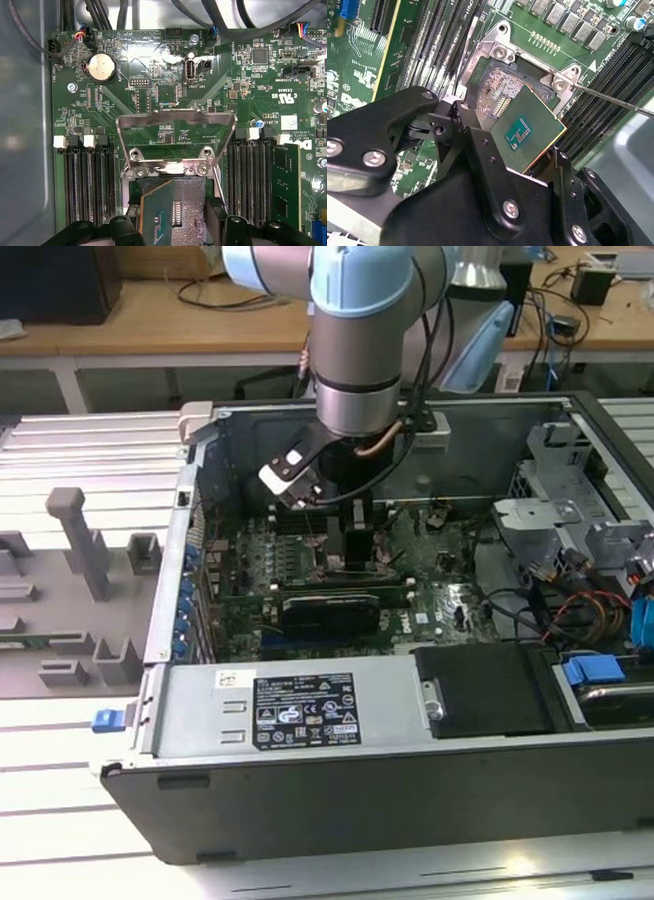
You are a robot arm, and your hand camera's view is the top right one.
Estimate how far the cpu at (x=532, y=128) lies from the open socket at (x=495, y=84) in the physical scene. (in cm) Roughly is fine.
4 cm
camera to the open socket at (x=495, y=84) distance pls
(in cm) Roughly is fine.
14 cm
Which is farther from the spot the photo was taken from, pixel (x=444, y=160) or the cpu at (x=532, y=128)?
the cpu at (x=532, y=128)
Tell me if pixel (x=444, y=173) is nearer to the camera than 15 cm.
yes
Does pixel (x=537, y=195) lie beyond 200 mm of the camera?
no
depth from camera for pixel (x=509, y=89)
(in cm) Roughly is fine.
14 cm
